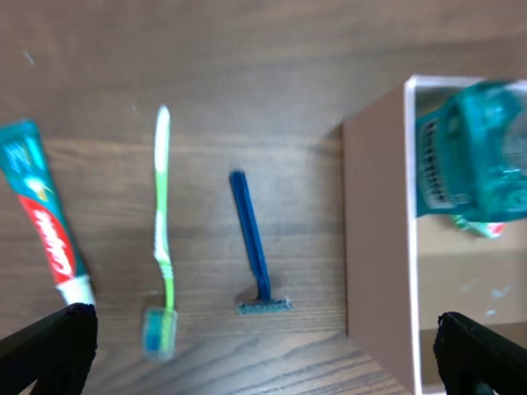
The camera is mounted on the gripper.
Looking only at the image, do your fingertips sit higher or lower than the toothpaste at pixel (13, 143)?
Lower.
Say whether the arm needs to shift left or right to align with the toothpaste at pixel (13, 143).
Left.
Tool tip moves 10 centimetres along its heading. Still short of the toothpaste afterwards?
Yes.
